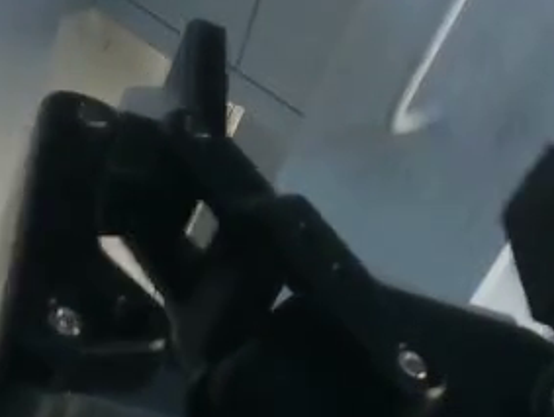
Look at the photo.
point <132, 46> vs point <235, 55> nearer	point <235, 55>
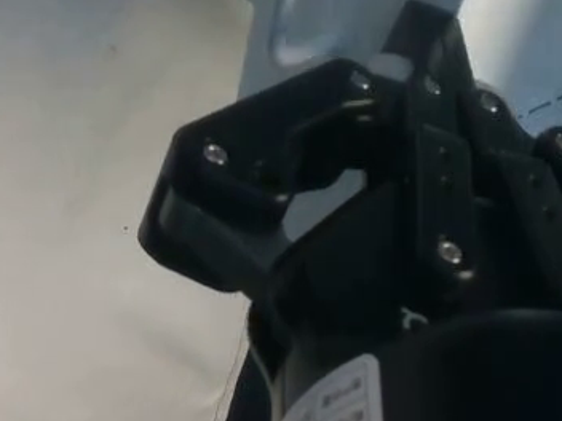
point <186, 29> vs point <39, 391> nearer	point <186, 29>
